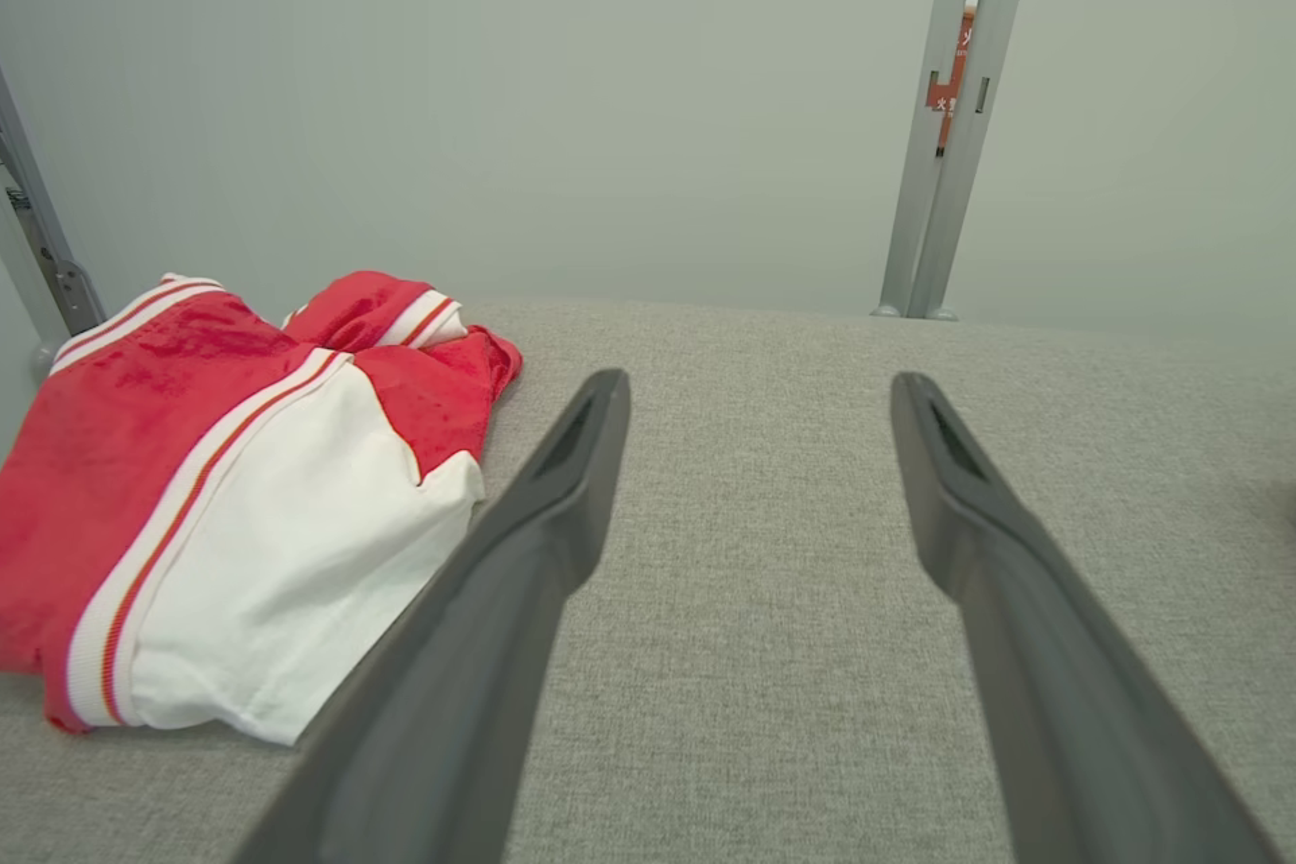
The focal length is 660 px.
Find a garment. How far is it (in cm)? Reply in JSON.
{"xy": [216, 522], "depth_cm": 20.9}
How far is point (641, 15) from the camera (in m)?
0.635
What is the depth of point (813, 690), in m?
0.213
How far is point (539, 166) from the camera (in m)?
0.706
